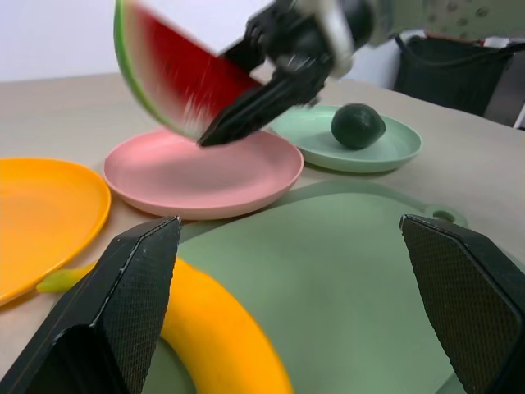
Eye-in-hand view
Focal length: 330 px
### Centring the avocado at (358, 126) horizontally in the frame: does it need to travel right or left?
left

### Keeping the avocado at (358, 126) where it is, which way must the banana at (226, 353) be moved to reach it, right or left?
right

### Which direction in the image, down or up, should the banana at (226, 353) be moved toward the avocado at (358, 126)?
up

### Does the avocado at (358, 126) measure over 4 inches across?
no

### The banana at (226, 353) is the target. Does the avocado at (358, 126) need to go farther from the camera or closer to it to reach it? Answer with one word.
closer

